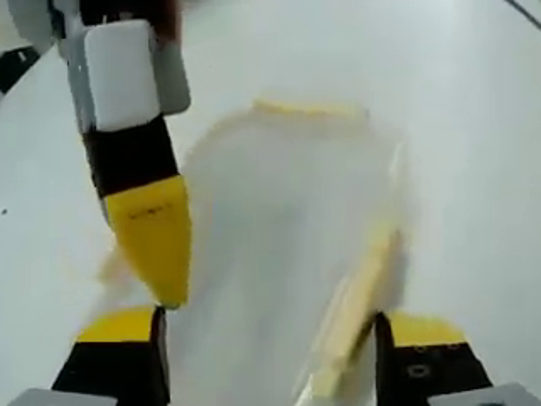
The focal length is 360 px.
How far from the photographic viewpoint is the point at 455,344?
0.08 meters

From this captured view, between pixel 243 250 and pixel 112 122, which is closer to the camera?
pixel 112 122

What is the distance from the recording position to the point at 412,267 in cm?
17.9

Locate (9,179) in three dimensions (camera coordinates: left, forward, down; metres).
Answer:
(0.387, 0.427, -0.019)

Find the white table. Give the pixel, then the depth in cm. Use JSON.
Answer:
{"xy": [509, 164], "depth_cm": 18.5}

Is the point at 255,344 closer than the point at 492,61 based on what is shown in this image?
Yes

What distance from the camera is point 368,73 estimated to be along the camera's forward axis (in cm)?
28.3

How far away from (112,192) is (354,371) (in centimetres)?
13.7

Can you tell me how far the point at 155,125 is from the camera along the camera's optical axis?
0.10 meters

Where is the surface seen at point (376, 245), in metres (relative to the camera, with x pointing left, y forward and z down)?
(-0.059, 0.192, 0.024)

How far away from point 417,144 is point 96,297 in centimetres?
25.5

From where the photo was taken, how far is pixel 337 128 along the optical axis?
0.26m

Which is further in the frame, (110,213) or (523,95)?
(523,95)

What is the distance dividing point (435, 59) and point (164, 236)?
26.8 centimetres

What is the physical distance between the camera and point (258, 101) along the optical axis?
1.022ft

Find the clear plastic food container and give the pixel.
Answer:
(273, 299)

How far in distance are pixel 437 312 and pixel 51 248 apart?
1.054 feet

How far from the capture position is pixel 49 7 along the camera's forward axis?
0.10m

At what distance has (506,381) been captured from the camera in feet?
0.41
